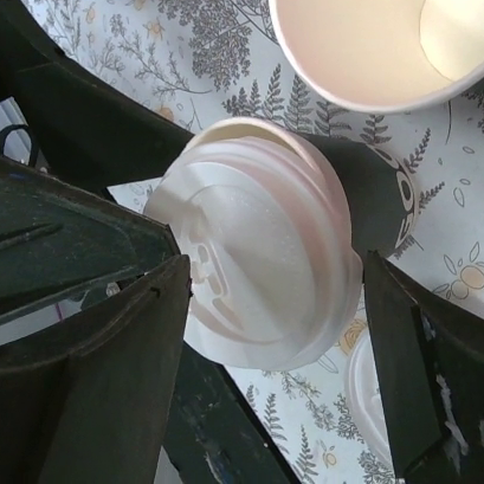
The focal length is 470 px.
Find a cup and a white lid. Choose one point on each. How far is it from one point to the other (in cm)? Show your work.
Cup: pixel (400, 13), depth ≈ 21.1 cm
White lid: pixel (273, 265), depth ≈ 15.4 cm
Gap across the image ≈ 12.2 cm
Depth gap = 21.1 - 15.4 = 5.7 cm
Distance = sqrt(gap across the image^2 + depth gap^2) = sqrt(12.2^2 + 5.7^2) = 13.5 cm
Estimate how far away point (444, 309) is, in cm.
9.8
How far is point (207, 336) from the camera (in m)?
0.174
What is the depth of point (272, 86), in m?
0.292
